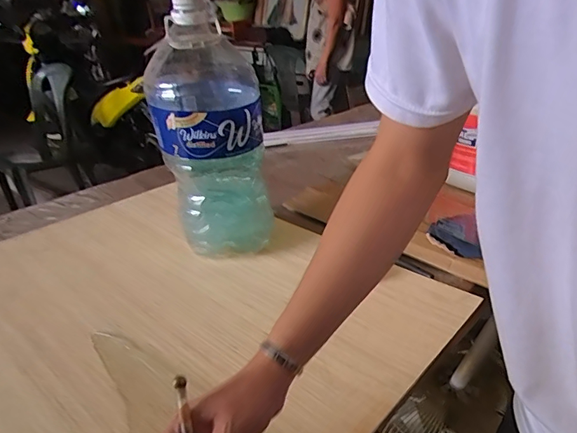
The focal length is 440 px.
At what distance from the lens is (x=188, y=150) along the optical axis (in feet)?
2.274

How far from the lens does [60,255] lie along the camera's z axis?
88.3 centimetres

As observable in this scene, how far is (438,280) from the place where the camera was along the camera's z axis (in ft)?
2.244

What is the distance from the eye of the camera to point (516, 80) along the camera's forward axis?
0.227 m

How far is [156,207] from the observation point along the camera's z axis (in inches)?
40.06

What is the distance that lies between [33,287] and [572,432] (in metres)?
0.794

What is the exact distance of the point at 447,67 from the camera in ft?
0.992

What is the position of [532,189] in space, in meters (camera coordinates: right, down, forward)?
(0.148, -0.016, 0.250)

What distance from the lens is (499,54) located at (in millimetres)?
225

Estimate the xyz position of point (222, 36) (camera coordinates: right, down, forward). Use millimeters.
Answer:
(-87, -252, 672)

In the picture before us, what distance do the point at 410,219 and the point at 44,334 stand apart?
55.4 centimetres

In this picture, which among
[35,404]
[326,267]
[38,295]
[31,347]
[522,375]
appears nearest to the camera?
[522,375]

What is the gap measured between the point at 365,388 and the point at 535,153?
374mm

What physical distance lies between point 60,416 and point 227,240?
0.353 m

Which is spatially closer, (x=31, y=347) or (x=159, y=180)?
(x=31, y=347)

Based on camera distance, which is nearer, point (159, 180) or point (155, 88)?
point (155, 88)

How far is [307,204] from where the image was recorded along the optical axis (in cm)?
96.8

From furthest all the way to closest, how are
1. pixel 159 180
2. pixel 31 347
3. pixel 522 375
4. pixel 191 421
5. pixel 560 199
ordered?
pixel 159 180 > pixel 31 347 > pixel 191 421 > pixel 522 375 > pixel 560 199

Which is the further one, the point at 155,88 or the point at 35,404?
the point at 155,88

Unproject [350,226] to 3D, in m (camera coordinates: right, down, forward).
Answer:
(0.062, 0.010, 0.424)

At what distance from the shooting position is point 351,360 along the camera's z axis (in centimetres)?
55.8

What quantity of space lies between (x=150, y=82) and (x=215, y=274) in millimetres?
311

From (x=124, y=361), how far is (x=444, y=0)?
55.5 cm
